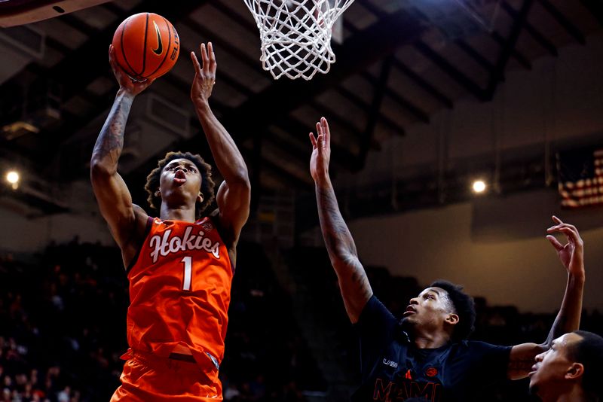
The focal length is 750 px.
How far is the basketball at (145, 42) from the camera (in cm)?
328.6
